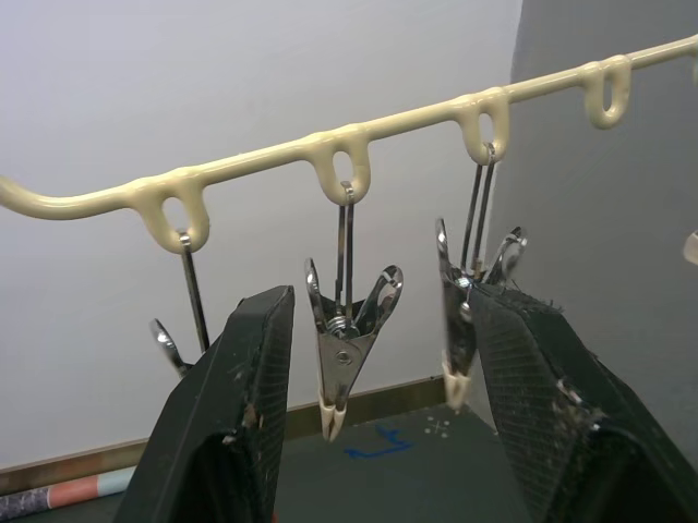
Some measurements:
In this picture, how far from the camera is the surface at (283, 385) in millimetres? Just the number. 83
Taking depth into account, what's the distance between the surface at (199, 367) and the surface at (483, 344) in millimetres? Just the number. 61
Looking at this photo, what's the depth of the surface at (199, 367) in millimetres? Just the number. 70
Between the surface at (279, 289) and the surface at (579, 388), how far is it in millimetres? Just the number. 63
Camera-wise, the surface at (483, 344) or the surface at (256, 396), which is closer? surface at (256, 396)
From the camera's point of view, which is nearer: the surface at (501, 339) or the surface at (579, 388)? surface at (579, 388)
What's the depth of the surface at (279, 289) in this frame in millimetres? Just the number. 98
